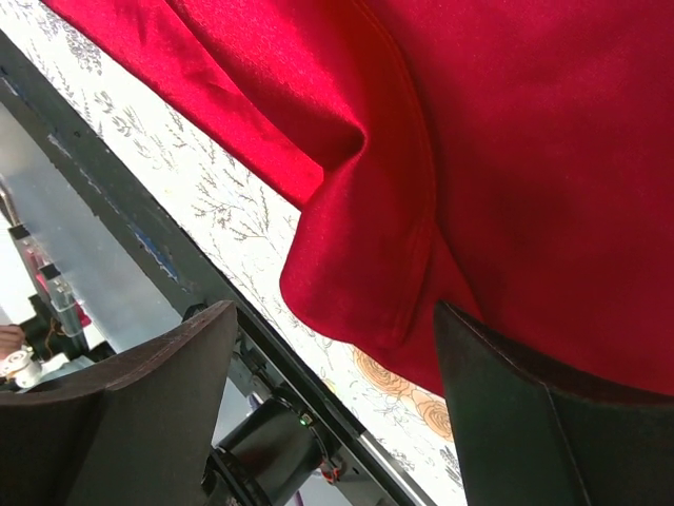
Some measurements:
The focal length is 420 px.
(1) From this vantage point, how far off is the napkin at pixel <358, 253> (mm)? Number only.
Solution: 138
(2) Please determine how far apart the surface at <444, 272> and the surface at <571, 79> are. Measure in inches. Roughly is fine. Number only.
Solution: 3
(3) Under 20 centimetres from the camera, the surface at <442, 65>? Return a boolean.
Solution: true
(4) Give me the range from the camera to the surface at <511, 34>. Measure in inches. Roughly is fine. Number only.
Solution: 4
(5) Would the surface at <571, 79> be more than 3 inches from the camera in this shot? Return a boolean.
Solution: true
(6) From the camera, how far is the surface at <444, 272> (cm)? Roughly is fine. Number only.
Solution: 15
